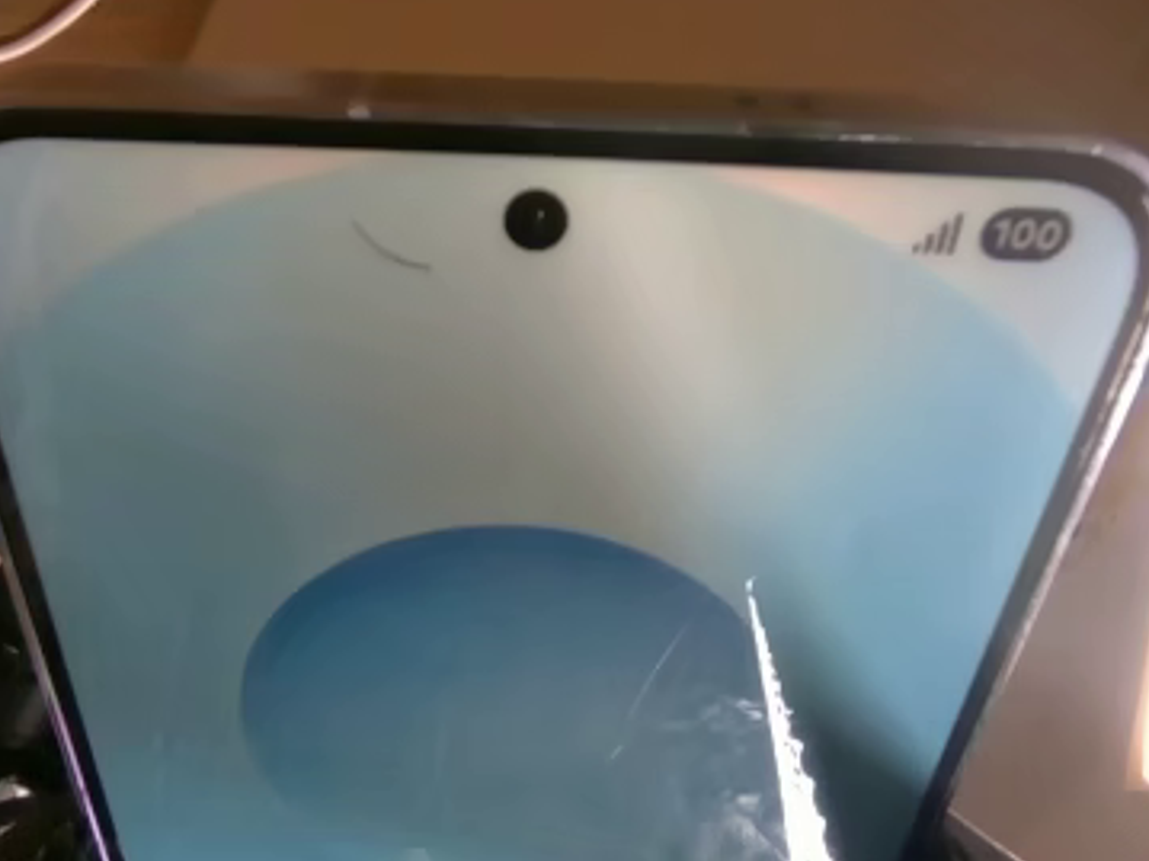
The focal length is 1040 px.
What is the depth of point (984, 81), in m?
0.808
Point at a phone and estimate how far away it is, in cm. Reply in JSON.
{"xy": [542, 430], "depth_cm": 6.5}
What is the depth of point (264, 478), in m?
0.067
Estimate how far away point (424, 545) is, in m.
0.070
